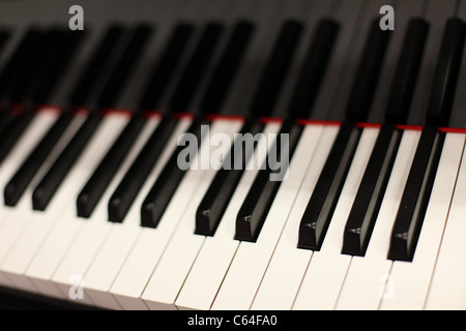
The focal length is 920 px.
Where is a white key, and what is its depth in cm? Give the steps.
Position in the image: (123, 235)
Edge pixels: (94, 301), (185, 121)
Span in the image = √((185 − 94)² + (301 − 121)²) = 202 px
True span ≈ 12.5 cm
Distance = focal length × true span ÷ span in the image = 920 × 12.5 ÷ 202 = 56.9 cm
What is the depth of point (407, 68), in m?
0.57
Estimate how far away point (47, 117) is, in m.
0.70
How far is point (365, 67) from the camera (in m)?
0.58
